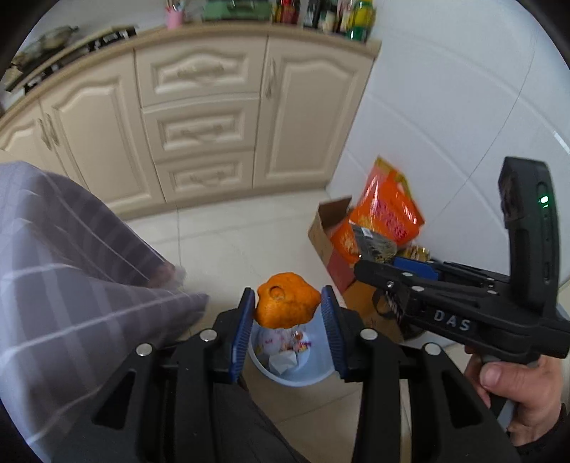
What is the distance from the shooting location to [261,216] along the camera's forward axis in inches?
39.97

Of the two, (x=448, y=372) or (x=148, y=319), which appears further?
(x=148, y=319)

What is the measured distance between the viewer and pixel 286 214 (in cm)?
104.4

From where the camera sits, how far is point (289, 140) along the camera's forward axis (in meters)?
0.827

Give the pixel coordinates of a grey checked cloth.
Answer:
(71, 271)

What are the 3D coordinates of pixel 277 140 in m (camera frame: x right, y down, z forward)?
(-0.035, -0.387, 0.813)

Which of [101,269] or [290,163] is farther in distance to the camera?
[290,163]

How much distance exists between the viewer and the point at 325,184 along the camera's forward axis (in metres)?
1.134

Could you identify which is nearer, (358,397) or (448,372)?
(448,372)

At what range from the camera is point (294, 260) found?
0.913 m

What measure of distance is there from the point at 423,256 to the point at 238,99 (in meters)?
0.779

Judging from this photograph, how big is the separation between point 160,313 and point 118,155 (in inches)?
30.17

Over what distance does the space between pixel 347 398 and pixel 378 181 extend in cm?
78.0

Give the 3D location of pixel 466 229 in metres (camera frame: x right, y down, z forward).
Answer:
(0.512, -0.025, 0.467)

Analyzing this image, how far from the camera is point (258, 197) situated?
1.071m

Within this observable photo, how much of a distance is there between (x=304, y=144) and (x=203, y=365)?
92.5 cm

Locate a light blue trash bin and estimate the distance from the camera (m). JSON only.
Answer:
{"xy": [306, 378], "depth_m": 0.452}

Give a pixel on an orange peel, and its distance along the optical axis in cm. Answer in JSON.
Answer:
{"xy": [287, 305], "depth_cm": 10.9}

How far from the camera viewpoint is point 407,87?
0.510m

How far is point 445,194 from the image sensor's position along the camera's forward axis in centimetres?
51.7
